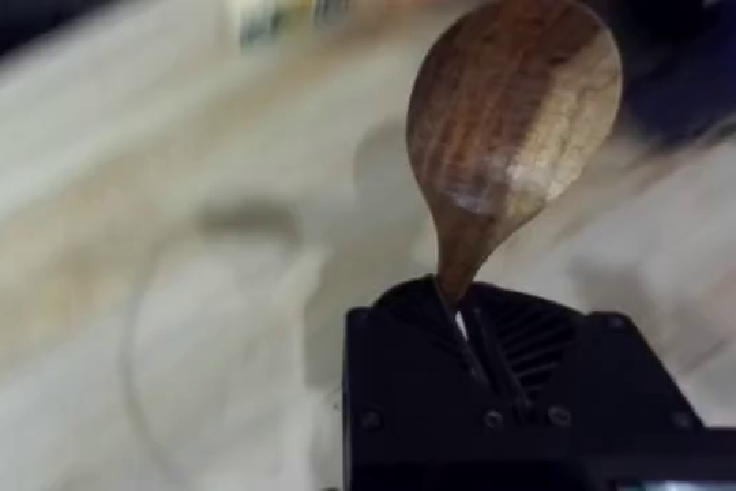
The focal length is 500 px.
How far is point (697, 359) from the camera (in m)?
0.391
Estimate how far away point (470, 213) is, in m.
0.173
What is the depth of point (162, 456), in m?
0.355
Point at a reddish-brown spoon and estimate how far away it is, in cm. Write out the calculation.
Position in the image: (514, 100)
Opposite edges: (422, 64), (558, 194)
Apparent size = √((558 − 422)² + (194 − 64)²) = 188 px
Physical size ≈ 6.4 cm
Depth = focal length × physical size / apparent size = 500 × 6.4 / 188 = 17.0 cm
